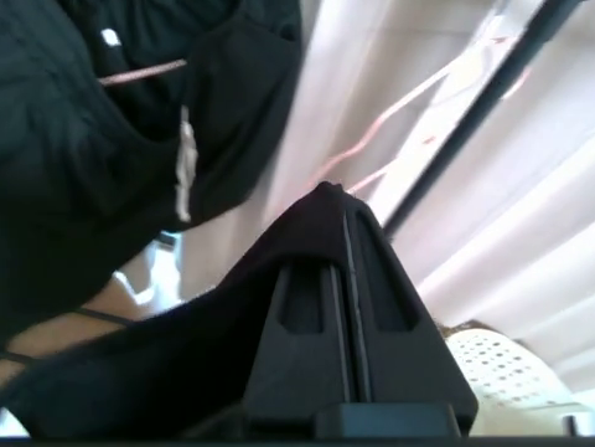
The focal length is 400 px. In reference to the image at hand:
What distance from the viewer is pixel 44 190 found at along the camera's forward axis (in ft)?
1.236

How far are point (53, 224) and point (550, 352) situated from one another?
128.7 centimetres

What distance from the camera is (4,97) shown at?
32.1 cm

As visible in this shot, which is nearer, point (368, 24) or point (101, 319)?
point (368, 24)

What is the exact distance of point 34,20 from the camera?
1.000 feet

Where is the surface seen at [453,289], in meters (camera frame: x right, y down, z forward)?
(0.397, 0.169, 1.016)

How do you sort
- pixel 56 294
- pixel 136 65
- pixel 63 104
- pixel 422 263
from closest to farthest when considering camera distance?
pixel 63 104
pixel 136 65
pixel 56 294
pixel 422 263

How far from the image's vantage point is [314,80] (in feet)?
2.026

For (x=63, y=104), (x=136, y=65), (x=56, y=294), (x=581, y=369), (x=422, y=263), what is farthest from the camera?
(x=581, y=369)

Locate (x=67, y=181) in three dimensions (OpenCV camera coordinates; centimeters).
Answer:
(-22.0, -4.0, 38.9)

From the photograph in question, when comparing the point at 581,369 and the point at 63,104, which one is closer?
the point at 63,104

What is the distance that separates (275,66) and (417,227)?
0.525 m

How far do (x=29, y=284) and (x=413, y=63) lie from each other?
1.964 ft

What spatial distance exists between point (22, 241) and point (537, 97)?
2.335 ft

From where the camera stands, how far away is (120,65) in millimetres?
406

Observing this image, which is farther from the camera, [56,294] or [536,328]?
[536,328]

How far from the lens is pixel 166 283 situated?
4.354 feet

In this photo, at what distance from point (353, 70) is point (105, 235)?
1.424 ft

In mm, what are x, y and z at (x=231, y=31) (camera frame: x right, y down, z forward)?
(-72, -209, 443)

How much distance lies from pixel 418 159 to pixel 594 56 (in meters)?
0.272

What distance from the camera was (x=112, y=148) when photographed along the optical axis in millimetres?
398

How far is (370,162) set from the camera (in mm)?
728

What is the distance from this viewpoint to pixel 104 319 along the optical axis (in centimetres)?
121.3
